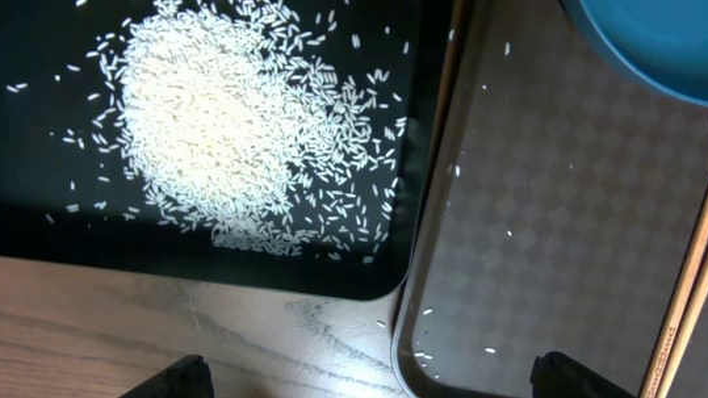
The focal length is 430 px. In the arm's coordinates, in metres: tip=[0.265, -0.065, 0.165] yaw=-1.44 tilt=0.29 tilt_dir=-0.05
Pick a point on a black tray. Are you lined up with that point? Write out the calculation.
Black tray: at (12, 167)
Spot straight below the gripper: (352, 233)
Gap right in the picture ≈ -0.202 m
Gap up in the picture ≈ 0.039 m
Picture right, in the arm's axes = (cos(yaw), sin(yaw)) = (cos(-1.44), sin(-1.44)) = (0.130, -0.991)
Picture up, in the arm's axes = (-sin(yaw), cos(yaw)) = (0.991, 0.130)
Move = gap right * picture right + gap up * picture up = -0.202 * (0.130, -0.991) + 0.039 * (0.991, 0.130) = (0.012, 0.205) m
New position = tip + move = (0.265, -0.065) + (0.012, 0.205) = (0.277, 0.140) m
Length of the move = sqrt(0.012^2 + 0.205^2) = 0.205 m
Lined up (within 0.02 m)? 0.205 >= 0.02, so no
